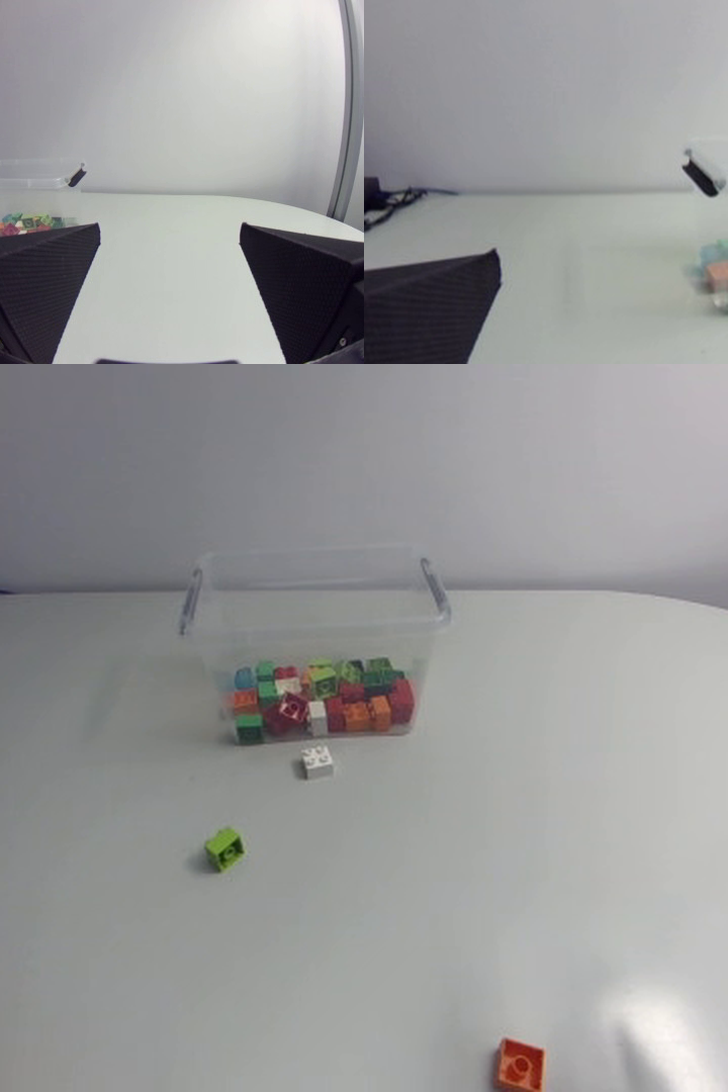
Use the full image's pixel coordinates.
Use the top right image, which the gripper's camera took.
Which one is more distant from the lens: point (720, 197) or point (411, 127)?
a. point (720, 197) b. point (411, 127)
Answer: b
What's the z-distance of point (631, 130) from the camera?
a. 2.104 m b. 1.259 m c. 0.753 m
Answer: c
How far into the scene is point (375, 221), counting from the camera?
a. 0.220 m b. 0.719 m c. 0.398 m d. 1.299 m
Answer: b
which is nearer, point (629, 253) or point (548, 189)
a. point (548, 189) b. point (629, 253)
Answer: b
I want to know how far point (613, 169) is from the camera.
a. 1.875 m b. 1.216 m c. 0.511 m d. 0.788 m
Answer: d
